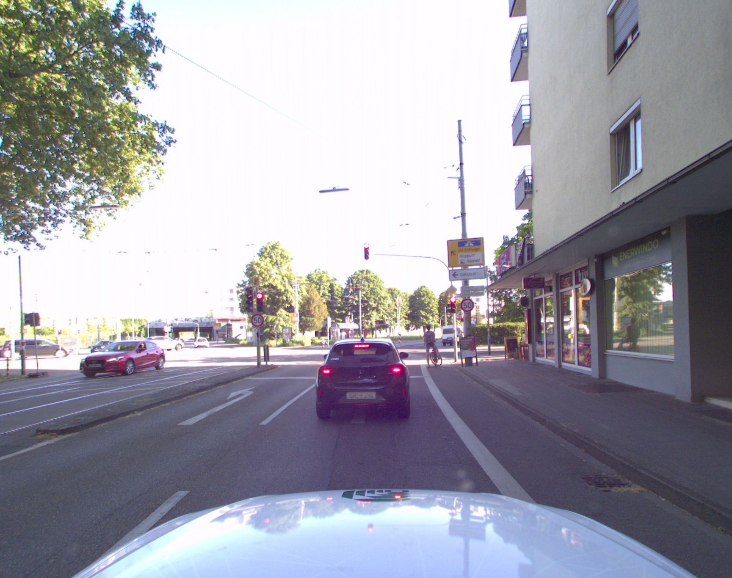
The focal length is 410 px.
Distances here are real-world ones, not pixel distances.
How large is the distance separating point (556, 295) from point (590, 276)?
2803 mm

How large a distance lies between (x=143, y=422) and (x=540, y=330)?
1438cm

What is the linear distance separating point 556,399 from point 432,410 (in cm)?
237

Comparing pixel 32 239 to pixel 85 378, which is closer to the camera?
pixel 85 378

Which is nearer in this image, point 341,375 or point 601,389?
point 341,375

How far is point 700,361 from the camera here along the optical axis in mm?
6886

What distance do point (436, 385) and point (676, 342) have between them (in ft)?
18.8

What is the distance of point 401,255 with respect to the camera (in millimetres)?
21163

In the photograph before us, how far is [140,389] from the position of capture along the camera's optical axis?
11791 mm

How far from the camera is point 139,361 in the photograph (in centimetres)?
1775

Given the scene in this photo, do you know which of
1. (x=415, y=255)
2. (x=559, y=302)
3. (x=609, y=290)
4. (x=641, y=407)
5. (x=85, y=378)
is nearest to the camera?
(x=641, y=407)

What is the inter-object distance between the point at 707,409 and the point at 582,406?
1716 mm

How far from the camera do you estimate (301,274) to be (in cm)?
6270

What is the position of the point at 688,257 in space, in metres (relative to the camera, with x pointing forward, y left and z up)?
(7.10, -5.55, 0.51)

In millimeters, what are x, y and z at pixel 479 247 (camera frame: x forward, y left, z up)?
(17637, -4816, 1670)

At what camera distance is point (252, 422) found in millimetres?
6896

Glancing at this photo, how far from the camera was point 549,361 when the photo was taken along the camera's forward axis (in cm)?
1462

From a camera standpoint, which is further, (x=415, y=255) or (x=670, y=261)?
(x=415, y=255)

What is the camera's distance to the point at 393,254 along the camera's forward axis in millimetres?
21240

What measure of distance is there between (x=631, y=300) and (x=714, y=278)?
3356 millimetres

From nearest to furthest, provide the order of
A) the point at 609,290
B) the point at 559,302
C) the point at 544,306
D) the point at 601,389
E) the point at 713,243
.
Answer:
the point at 713,243 < the point at 601,389 < the point at 609,290 < the point at 559,302 < the point at 544,306

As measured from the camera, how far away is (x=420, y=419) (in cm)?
706

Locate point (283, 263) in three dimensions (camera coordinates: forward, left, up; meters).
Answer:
(59.85, 11.82, 3.45)
